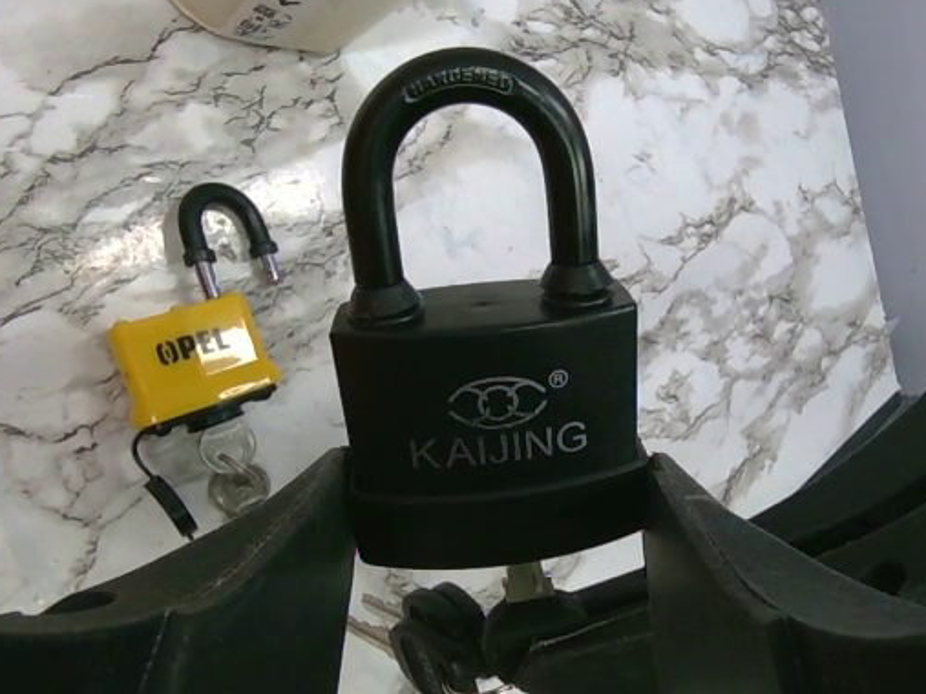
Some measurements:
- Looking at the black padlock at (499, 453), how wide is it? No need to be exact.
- 2 in
